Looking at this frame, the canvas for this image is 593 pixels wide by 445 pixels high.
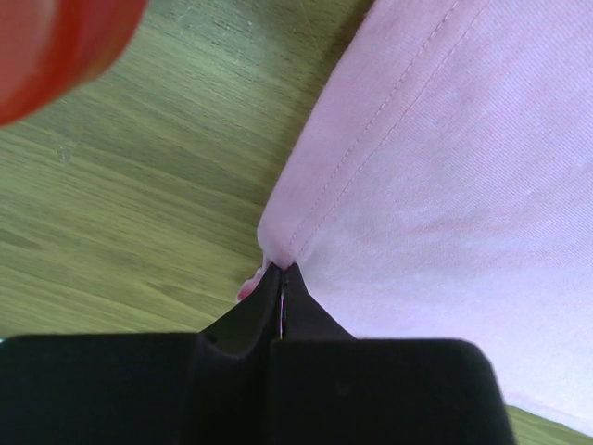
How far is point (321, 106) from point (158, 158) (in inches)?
2.32

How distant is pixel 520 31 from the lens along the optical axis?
8.9 centimetres

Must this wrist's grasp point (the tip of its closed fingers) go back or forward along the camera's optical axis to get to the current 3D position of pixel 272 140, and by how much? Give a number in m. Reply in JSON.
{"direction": "back", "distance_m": 0.033}

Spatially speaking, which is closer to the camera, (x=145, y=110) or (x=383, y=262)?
(x=145, y=110)

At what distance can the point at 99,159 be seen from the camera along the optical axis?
0.418 feet

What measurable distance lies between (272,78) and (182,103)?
0.098ft

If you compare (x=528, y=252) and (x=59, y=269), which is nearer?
(x=528, y=252)

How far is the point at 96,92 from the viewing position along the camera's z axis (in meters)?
0.111

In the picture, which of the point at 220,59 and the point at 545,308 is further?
the point at 545,308

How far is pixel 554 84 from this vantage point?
0.313ft

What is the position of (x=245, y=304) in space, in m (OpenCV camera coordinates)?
(-0.015, 0.021, 0.100)

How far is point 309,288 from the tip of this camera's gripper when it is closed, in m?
0.014

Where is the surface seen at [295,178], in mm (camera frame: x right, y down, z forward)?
(-1, -17, 124)

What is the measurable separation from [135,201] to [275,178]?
56 mm

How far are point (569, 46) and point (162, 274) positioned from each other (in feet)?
0.535

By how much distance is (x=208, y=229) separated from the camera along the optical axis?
14.3 centimetres

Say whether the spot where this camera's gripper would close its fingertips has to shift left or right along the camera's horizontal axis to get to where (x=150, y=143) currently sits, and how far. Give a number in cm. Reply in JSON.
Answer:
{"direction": "left", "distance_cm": 4.3}

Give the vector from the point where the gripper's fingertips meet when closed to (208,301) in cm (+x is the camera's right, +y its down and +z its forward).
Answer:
(-3.7, 1.7, 2.4)

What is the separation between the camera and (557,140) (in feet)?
0.344

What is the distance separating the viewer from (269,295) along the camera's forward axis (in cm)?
10.7

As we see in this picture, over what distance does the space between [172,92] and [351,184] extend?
0.206ft

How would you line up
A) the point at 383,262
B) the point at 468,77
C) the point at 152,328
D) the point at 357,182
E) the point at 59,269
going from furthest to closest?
the point at 152,328 > the point at 59,269 > the point at 383,262 > the point at 357,182 > the point at 468,77

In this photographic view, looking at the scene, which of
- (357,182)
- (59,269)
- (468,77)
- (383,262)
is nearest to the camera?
(468,77)

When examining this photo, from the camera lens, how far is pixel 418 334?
0.556ft

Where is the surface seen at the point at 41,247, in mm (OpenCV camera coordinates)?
(-115, 9, 160)

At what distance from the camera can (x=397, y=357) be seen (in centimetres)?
3.2
